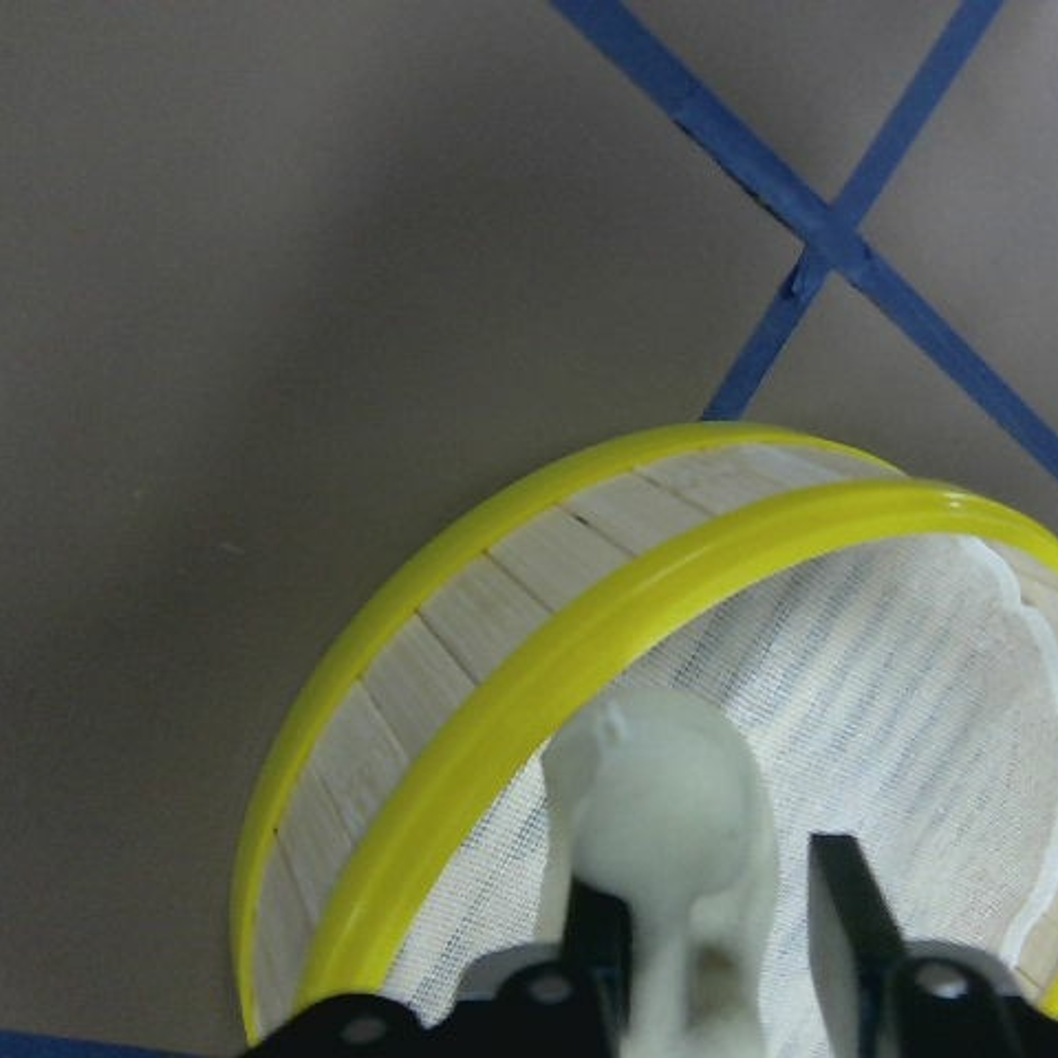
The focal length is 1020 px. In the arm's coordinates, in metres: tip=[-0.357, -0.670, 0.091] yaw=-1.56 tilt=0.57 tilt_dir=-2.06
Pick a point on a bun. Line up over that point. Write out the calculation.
Bun: pixel (655, 827)
Spot straight below the gripper: (717, 898)
Offset right in the image ≈ -0.012 m
Offset up in the image ≈ 0.018 m
Image right, in the arm's axes = (cos(yaw), sin(yaw)) = (cos(-1.56), sin(-1.56)) = (0.011, -1.000)
Image up, in the arm's axes = (-sin(yaw), cos(yaw)) = (1.000, 0.011)
Move = offset right × image right + offset up × image up = -0.012 × (0.011, -1.000) + 0.018 × (1.000, 0.011) = (0.018, 0.012) m
New position = tip + move = (-0.357, -0.670) + (0.018, 0.012) = (-0.339, -0.658) m
Length of the move = √(0.018² + 0.012²) = 0.022 m
Lined up before the move (within 0.02 m)? 0.022 ≥ 0.02, so no
